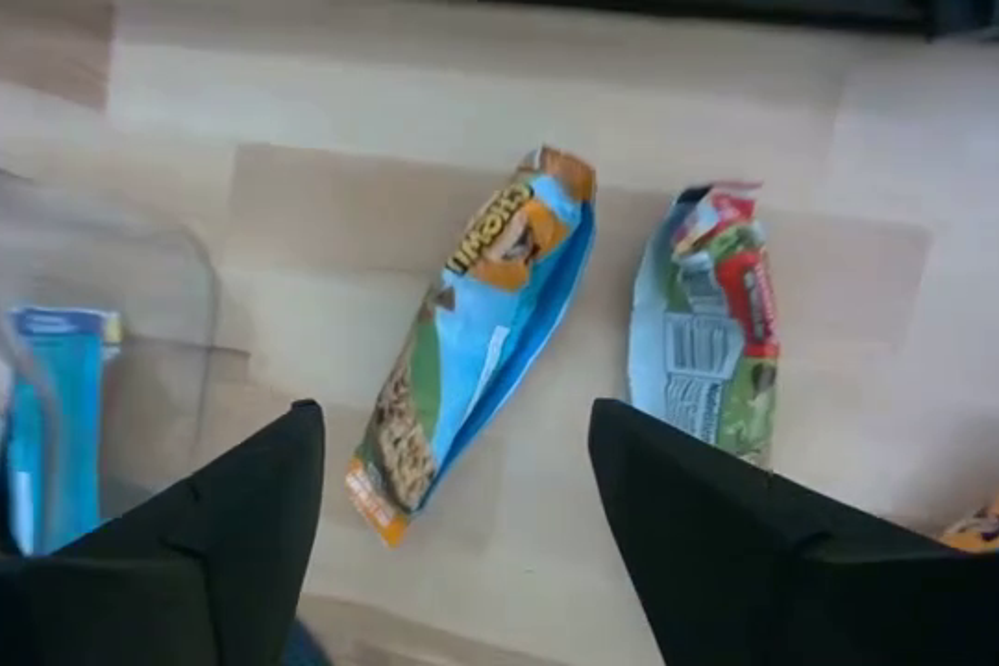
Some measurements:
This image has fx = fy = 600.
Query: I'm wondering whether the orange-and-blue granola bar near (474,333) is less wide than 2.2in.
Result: yes
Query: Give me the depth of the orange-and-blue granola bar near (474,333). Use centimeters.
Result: 18.4cm
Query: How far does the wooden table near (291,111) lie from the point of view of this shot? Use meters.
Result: 0.208m
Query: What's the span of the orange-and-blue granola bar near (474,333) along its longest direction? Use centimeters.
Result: 12.9cm
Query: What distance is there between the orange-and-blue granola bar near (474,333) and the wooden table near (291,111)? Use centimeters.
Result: 10.1cm
